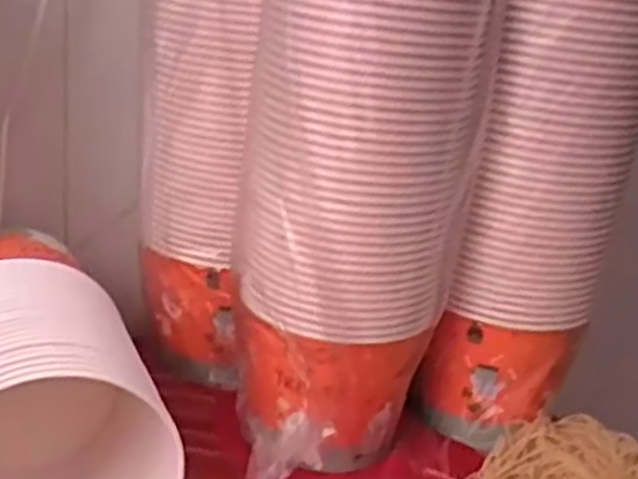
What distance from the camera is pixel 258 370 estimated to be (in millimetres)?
696

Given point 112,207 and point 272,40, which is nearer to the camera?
point 272,40

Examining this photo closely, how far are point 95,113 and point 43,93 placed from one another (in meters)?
0.059

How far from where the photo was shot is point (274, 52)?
0.614 m

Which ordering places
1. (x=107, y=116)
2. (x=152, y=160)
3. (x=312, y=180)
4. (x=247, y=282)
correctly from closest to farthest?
(x=312, y=180) < (x=247, y=282) < (x=152, y=160) < (x=107, y=116)

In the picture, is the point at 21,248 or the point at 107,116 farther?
the point at 107,116

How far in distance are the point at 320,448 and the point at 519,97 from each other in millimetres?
326

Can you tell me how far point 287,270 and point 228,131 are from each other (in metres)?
0.156

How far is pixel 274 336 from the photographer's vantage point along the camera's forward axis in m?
0.665

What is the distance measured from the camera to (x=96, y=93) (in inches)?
32.94

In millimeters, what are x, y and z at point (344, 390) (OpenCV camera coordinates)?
(21, 121, 666)

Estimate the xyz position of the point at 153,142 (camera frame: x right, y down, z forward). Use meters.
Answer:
(-0.151, -0.089, 0.755)

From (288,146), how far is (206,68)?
0.144 m

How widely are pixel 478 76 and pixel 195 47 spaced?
0.240 m

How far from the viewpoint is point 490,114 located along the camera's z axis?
2.129 ft

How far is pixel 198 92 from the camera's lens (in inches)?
28.21

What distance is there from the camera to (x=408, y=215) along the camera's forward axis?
0.621m

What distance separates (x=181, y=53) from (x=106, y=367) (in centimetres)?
30.3

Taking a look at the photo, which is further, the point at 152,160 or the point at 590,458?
the point at 152,160

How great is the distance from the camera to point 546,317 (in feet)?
2.300

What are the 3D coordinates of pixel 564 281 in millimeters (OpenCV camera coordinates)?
(205, 35, 696)

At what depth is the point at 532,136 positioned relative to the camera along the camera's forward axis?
25.80 inches

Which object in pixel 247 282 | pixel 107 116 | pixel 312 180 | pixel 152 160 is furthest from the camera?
pixel 107 116
